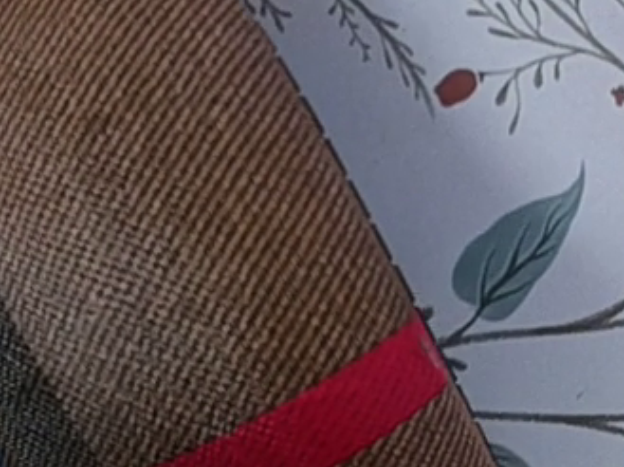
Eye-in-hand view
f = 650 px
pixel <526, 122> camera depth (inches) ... 4.4
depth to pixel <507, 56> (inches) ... 4.4
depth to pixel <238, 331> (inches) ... 2.7
